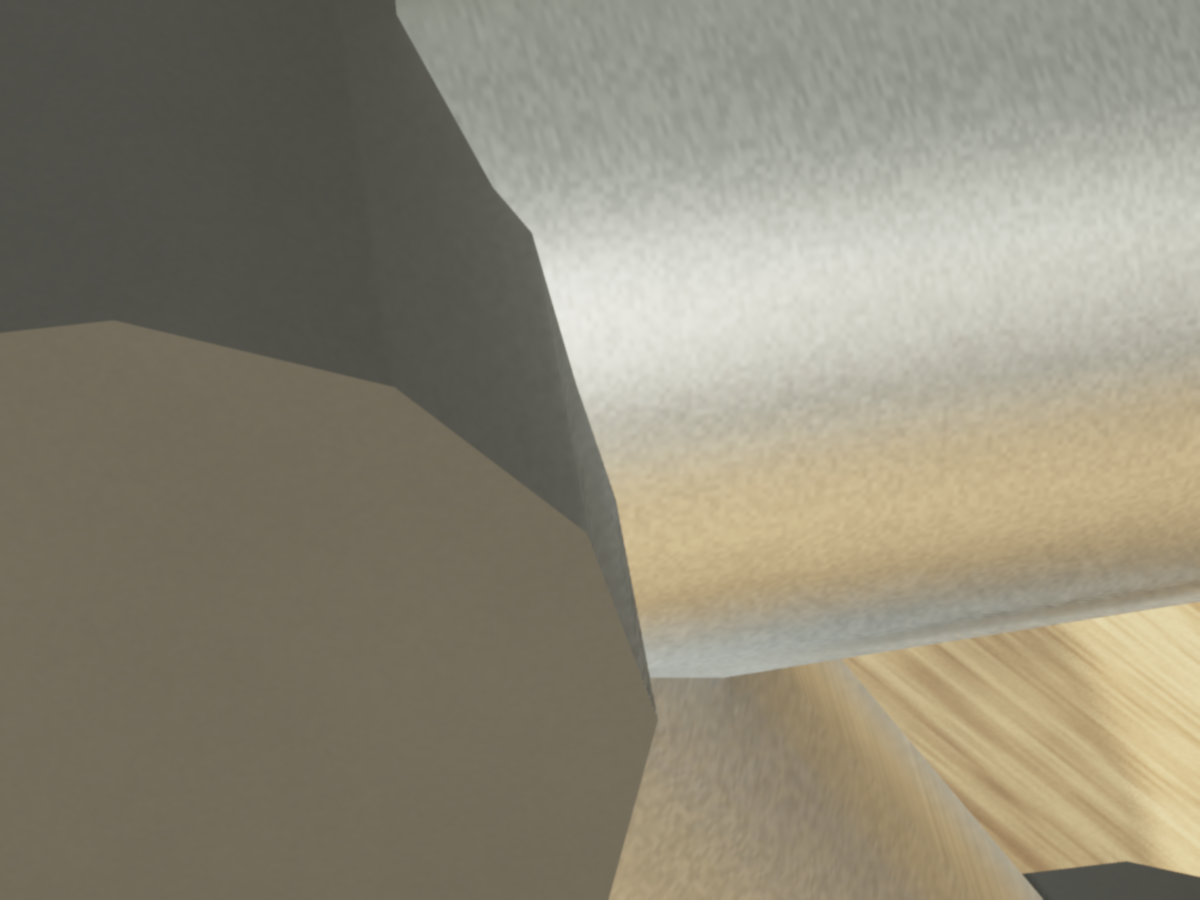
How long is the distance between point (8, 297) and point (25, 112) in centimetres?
2.2

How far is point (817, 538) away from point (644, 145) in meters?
0.039

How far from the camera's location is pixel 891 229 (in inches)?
16.42

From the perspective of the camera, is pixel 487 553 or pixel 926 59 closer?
pixel 487 553

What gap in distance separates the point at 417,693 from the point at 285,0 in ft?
0.190

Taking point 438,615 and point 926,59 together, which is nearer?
point 438,615

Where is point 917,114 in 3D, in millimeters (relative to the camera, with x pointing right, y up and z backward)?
(27, 29, -419)

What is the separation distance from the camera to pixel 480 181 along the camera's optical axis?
405 mm

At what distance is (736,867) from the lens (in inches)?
17.80

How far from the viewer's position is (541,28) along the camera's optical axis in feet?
1.357

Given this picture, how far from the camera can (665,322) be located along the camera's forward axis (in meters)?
0.411

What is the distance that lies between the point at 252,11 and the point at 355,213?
0.079 ft

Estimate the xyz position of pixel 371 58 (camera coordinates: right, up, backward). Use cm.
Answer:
(-1.9, 3.2, -40.1)

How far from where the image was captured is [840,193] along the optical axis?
16.36 inches

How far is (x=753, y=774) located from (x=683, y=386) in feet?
0.182

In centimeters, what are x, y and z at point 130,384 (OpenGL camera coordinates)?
(-3.5, 0.5, -36.4)

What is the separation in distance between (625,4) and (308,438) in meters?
0.064

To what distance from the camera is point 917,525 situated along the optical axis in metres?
0.427

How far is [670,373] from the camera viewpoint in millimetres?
411

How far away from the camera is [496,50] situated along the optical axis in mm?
412
